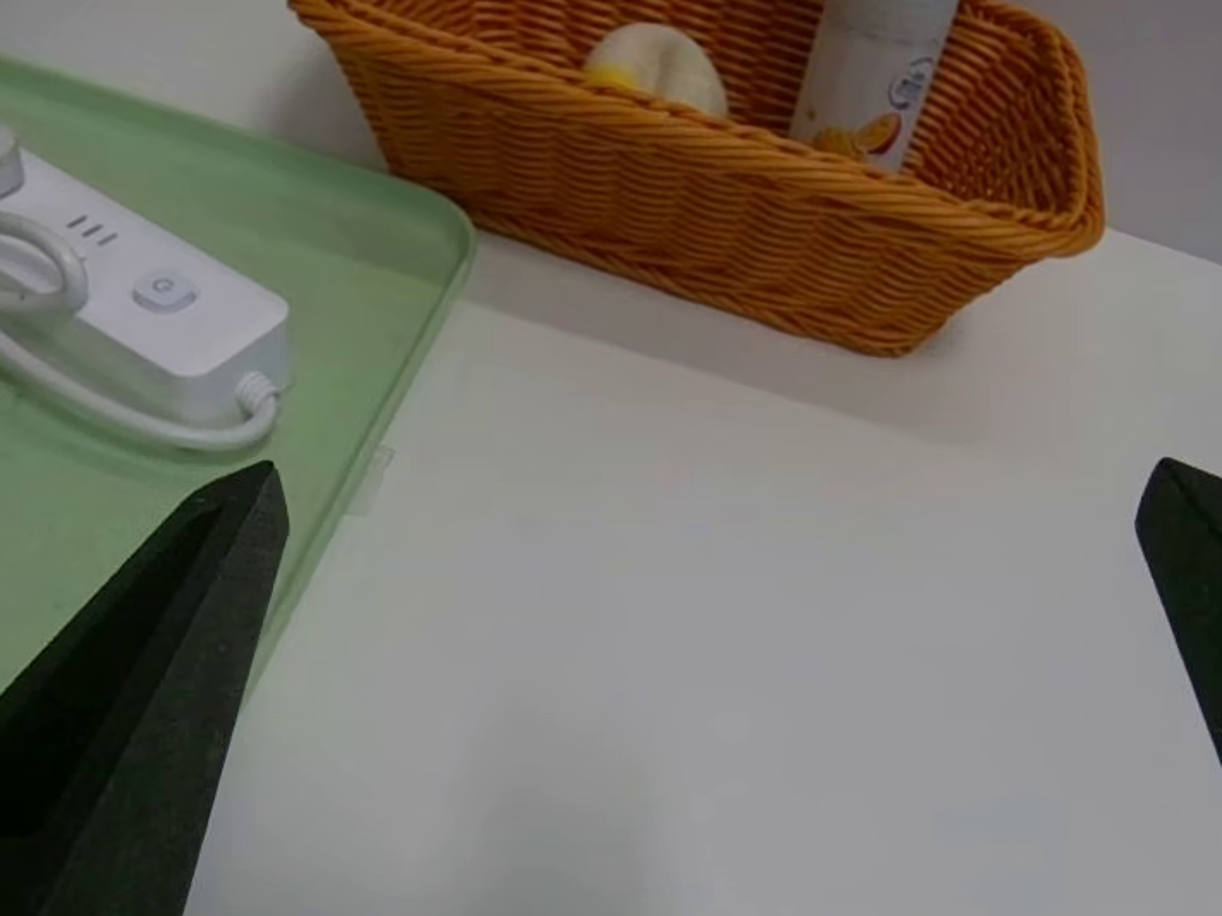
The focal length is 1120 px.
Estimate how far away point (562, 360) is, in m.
0.410
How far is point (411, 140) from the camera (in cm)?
41.3
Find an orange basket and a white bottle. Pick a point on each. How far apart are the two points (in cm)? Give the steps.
Orange basket: at (751, 208), depth ≈ 39.2 cm
White bottle: at (882, 71), depth ≈ 42.7 cm
Gap in the image plane ≈ 8.4 cm
Depth gap = 42.7 − 39.2 = 3.5 cm
Straight-line distance = √(gap in the image plane² + depth gap²) = √(8.4² + 3.5²) = 9.1 cm
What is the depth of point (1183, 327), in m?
0.521
